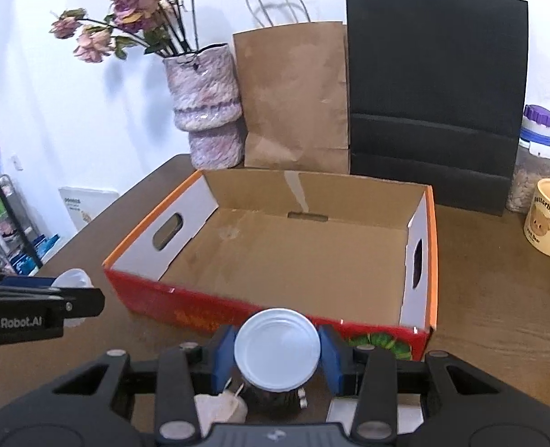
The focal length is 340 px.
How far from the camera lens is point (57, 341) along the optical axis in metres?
0.33

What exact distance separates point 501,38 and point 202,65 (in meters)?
0.46

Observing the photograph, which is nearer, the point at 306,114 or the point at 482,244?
the point at 482,244

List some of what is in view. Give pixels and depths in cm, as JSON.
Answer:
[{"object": "white-lidded container", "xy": [277, 349], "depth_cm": 12.7}]

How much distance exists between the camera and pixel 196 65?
20.08 inches

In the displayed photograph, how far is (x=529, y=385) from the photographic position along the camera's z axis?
21.8 centimetres

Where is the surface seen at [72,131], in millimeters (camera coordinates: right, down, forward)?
(-673, -321, 945)

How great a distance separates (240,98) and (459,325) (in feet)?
1.72

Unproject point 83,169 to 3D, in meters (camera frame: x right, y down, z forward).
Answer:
(-0.674, -0.204, 1.036)

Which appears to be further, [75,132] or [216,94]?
[75,132]

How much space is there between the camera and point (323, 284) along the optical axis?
0.37 metres

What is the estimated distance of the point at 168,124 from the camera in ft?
2.53

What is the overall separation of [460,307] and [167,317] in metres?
0.32

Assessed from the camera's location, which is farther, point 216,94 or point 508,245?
point 216,94

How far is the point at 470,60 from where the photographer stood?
1.136ft

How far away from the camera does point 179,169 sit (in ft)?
2.28

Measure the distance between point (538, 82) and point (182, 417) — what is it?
62.5cm

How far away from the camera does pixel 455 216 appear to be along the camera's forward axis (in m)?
0.44
